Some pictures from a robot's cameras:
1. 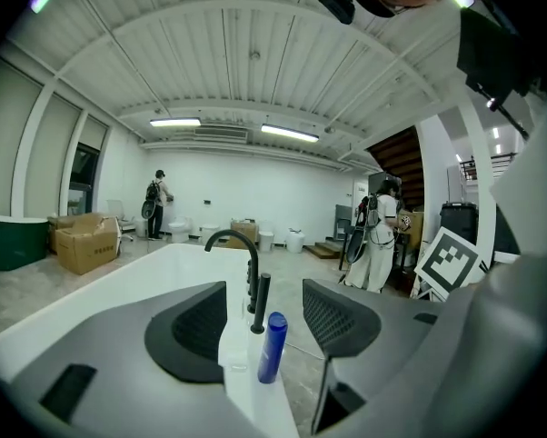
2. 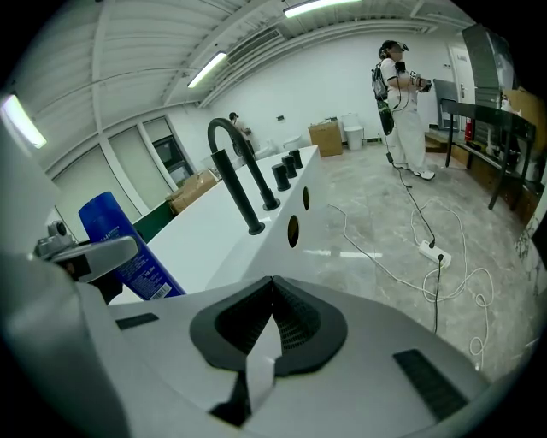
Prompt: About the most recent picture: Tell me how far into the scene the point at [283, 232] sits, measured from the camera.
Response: 0.36 metres

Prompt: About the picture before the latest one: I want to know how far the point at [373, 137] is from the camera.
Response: 2.20 metres

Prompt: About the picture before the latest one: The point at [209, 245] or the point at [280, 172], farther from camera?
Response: The point at [280, 172]

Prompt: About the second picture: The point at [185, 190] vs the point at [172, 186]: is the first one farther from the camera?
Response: No

